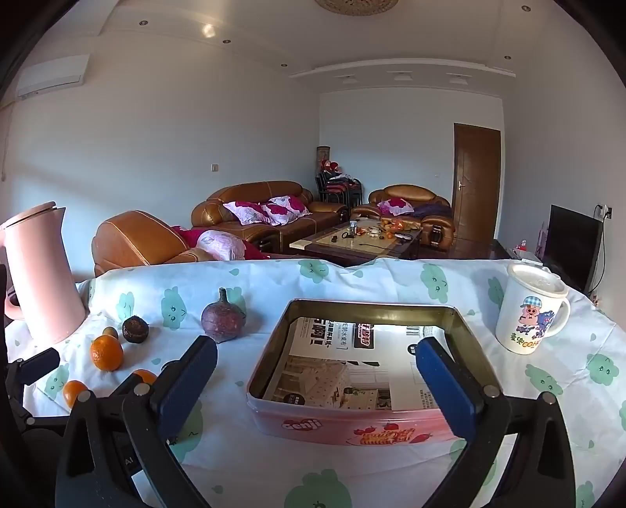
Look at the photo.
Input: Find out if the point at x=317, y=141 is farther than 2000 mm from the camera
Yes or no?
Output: yes
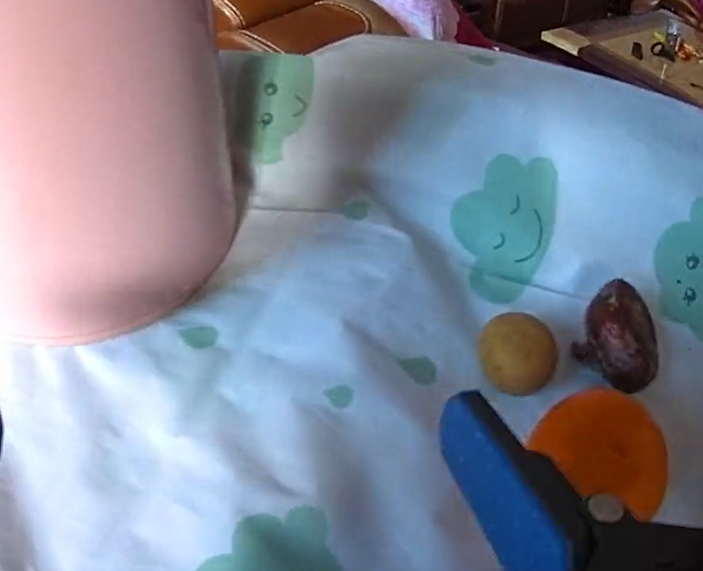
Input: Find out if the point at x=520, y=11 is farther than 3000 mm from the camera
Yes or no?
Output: no
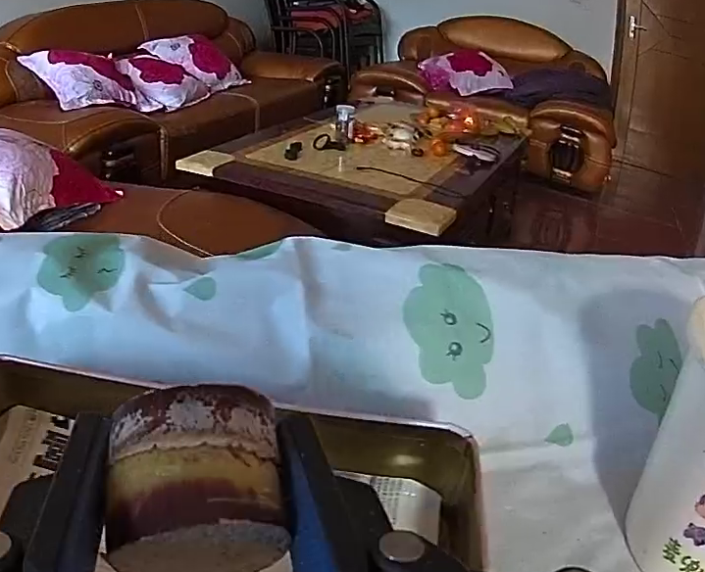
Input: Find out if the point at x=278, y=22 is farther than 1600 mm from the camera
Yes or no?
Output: yes
